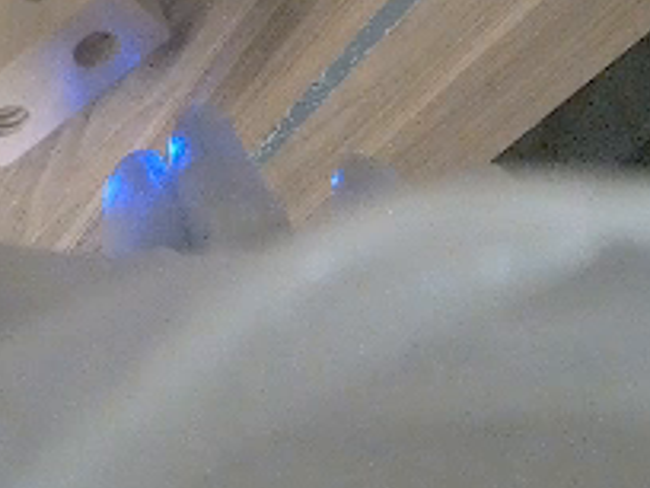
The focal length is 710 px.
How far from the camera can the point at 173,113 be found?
265 millimetres

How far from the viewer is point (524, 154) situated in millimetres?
530

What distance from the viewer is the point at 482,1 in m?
0.320

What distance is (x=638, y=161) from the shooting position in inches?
19.27

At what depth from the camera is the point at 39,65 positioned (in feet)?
0.519

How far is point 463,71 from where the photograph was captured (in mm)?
375

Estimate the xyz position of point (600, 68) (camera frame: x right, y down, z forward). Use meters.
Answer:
(0.177, -0.108, 0.485)

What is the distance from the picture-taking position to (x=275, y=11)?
0.795 feet

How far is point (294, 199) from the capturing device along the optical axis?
40.5 cm

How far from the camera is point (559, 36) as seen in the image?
40.1 cm
